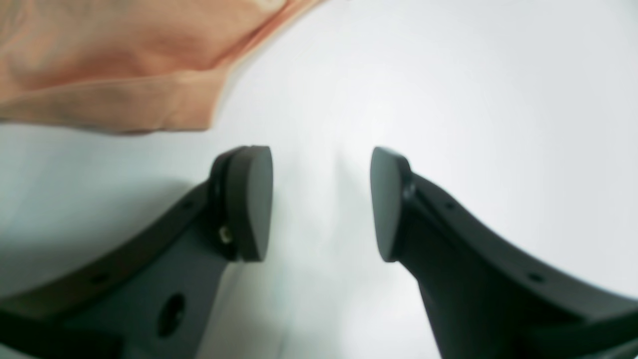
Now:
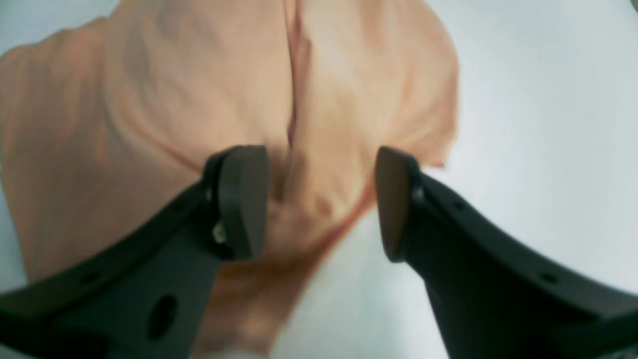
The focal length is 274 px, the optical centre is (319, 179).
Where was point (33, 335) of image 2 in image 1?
on the gripper
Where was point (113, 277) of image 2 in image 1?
on the gripper
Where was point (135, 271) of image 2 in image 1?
on the gripper
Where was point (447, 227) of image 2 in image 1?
on the gripper
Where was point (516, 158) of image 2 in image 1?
out of view
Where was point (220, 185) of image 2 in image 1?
on the gripper
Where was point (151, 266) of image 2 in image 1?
on the gripper
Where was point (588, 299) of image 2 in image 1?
on the gripper
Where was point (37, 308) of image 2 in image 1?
on the gripper
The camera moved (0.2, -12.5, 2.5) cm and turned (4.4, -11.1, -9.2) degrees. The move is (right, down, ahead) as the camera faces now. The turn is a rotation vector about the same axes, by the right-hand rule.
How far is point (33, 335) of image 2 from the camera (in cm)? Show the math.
Match in image 1: it moves with the camera, so can't triangulate
Estimated depth ≈ 4.0 cm
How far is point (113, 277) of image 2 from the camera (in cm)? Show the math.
Match in image 1: it moves with the camera, so can't triangulate
Estimated depth ≈ 5.3 cm
